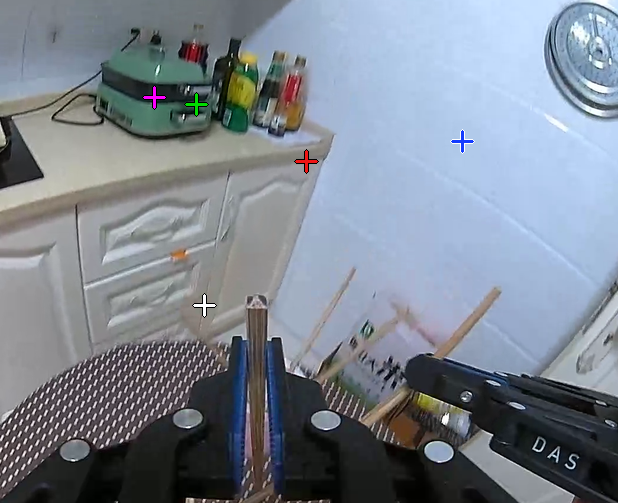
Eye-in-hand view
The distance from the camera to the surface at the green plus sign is 32.4 inches.
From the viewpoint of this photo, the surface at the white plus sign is 45.4 inches away.
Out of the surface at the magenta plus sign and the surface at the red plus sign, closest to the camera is the surface at the magenta plus sign.
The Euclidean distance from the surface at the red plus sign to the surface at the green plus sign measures 16.2 inches.
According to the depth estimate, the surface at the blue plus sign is 35.6 inches from the camera.
